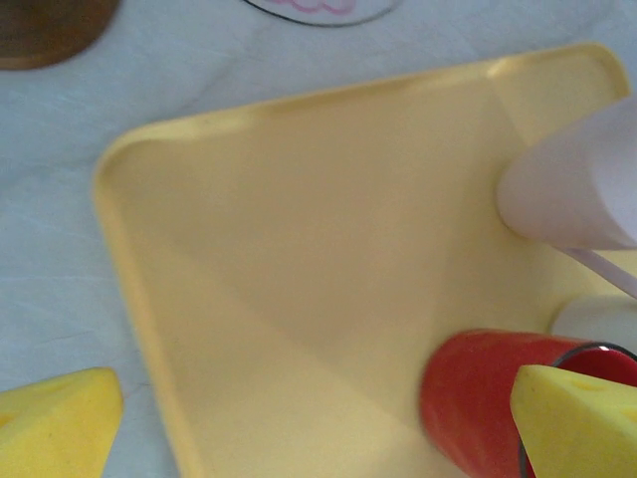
- When the pink unicorn coaster at 350,15 is moved to the yellow tray at 304,241, is the motion up or down in the image?
A. down B. up
- A.
- As pictured, is the pink unicorn coaster at 350,15 to the right or the left of the gripper fingers?
A. left B. right
- B.
